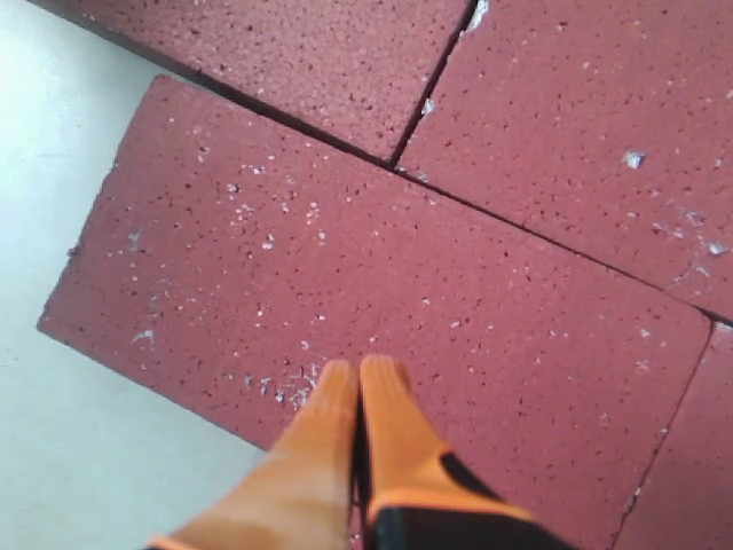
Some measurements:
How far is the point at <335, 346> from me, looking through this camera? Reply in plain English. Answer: The distance between the camera and the point at <335, 346> comes out to 22.1 cm.
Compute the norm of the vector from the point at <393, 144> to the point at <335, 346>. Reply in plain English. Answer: The distance from the point at <393, 144> to the point at <335, 346> is 8.2 cm.
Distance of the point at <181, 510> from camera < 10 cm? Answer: No
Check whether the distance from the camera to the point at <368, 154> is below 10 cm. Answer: No
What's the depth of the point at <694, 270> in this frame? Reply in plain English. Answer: In this image, the depth of the point at <694, 270> is roughly 20.3 cm.
